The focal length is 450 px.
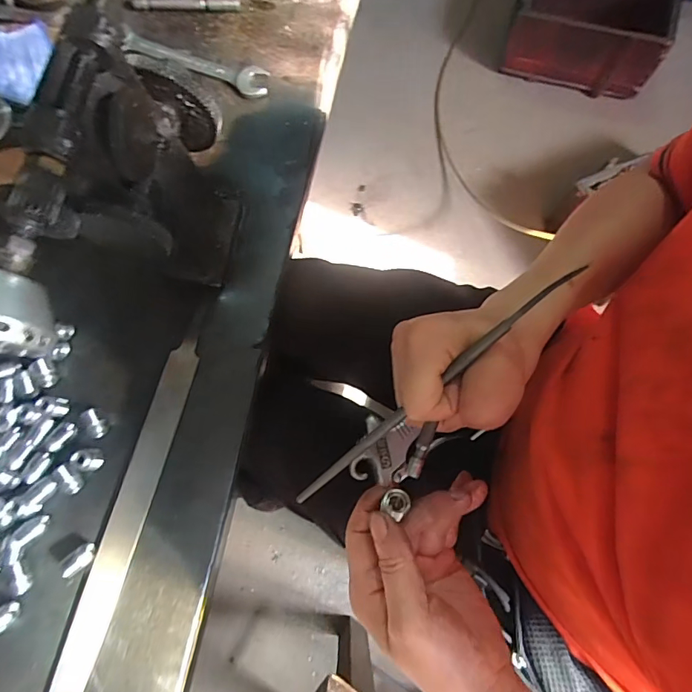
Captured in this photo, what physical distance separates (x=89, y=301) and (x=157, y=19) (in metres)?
0.316

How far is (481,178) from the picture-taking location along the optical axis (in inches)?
42.73

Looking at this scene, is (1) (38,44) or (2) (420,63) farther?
(2) (420,63)

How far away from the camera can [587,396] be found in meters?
0.301

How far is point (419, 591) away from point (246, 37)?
0.516 m

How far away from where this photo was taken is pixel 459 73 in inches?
46.78

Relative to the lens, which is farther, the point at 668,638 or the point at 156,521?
the point at 156,521

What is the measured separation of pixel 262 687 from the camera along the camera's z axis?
807mm

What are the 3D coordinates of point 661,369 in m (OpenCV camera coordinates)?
(0.167, 0.012, 0.237)

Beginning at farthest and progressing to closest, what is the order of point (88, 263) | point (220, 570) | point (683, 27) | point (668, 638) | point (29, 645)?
1. point (683, 27)
2. point (220, 570)
3. point (88, 263)
4. point (29, 645)
5. point (668, 638)

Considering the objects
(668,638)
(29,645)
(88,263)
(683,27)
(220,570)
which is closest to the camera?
(668,638)

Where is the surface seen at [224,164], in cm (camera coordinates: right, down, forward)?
(-11.1, -16.6, 41.0)

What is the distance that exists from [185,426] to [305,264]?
8.19 inches

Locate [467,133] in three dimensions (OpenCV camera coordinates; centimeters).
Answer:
(31.3, -54.8, 115.6)

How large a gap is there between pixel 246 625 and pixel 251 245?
29.75 inches

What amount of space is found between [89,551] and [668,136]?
167.4cm

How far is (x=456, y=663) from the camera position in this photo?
226 millimetres

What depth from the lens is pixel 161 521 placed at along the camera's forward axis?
330 mm

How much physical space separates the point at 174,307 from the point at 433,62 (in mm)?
1380

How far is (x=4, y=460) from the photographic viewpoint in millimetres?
328

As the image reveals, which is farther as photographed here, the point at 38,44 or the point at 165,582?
the point at 38,44

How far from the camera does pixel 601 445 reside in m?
0.280

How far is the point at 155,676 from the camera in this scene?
305mm
